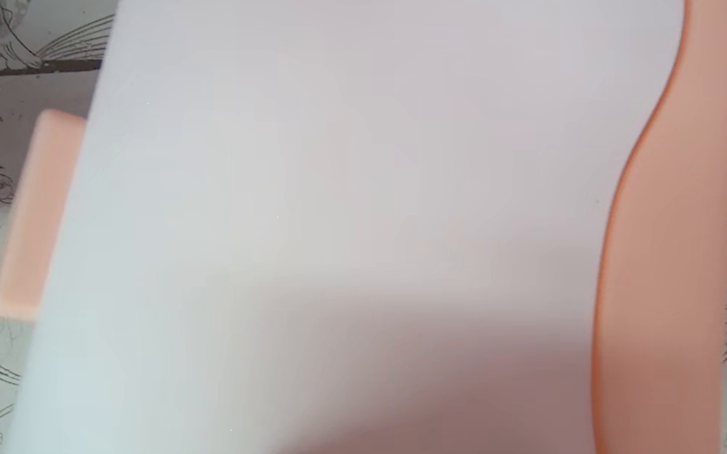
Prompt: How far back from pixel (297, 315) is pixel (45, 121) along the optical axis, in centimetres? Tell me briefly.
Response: Relative to the camera, pixel (45, 121) is deeper than pixel (297, 315) by 2.1 cm.

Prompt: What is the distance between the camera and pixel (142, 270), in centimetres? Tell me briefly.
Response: Along the camera's viewing axis, pixel (142, 270) is 11.3 cm out.

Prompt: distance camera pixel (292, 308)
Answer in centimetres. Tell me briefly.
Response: From where the picture was taken, pixel (292, 308) is about 10.8 cm away.

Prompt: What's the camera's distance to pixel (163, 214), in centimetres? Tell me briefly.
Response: From the viewpoint of this photo, pixel (163, 214) is 11.4 cm away.

